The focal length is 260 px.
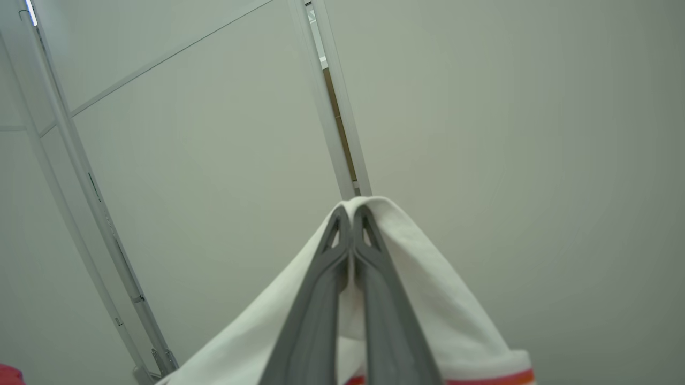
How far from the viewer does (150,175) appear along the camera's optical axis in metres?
0.663

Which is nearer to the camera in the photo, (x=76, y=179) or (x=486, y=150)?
(x=486, y=150)

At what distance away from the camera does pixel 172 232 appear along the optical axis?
684mm

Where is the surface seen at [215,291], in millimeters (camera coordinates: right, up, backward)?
(-326, -261, -687)

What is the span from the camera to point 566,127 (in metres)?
0.428

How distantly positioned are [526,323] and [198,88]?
849 millimetres

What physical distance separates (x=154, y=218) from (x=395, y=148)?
0.639 metres

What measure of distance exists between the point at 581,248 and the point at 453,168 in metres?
0.269

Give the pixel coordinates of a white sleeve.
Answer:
(428, 278)

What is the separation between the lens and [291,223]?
596 millimetres

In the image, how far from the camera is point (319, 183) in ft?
1.842

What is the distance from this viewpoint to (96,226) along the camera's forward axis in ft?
2.398

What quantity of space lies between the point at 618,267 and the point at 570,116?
11.22 inches

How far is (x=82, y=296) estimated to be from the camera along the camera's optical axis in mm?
754

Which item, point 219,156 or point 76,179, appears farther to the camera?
point 76,179

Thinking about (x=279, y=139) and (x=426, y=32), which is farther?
(x=279, y=139)

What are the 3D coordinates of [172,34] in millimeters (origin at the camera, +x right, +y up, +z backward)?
(-372, 348, -570)

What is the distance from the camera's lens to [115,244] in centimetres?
74.0
